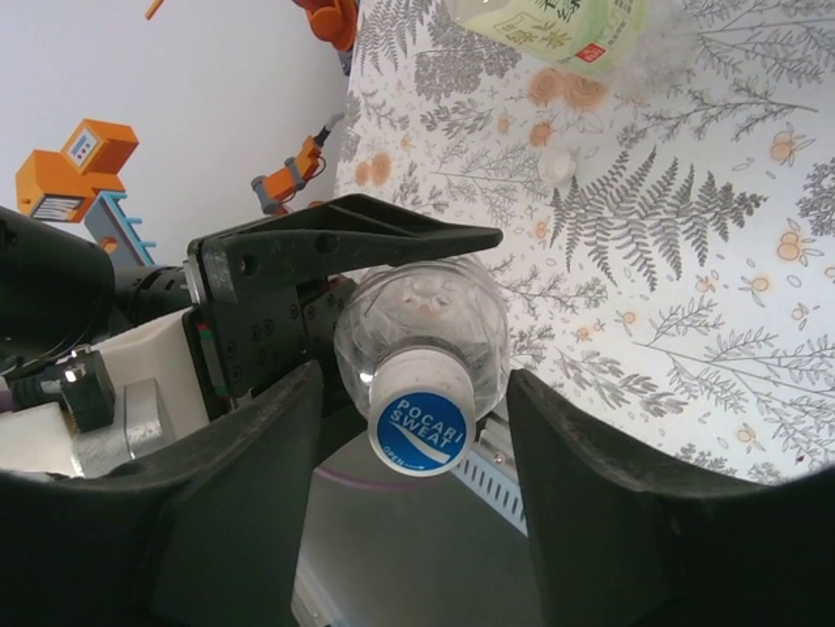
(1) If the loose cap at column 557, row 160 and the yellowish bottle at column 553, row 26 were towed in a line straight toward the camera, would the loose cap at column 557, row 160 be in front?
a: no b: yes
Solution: a
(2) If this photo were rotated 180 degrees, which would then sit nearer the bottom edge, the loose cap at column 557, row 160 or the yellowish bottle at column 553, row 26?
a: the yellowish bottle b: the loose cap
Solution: a
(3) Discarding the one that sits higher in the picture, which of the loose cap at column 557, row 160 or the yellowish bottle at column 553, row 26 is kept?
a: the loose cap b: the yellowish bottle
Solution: a
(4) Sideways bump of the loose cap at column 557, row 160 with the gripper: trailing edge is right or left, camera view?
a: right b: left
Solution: b
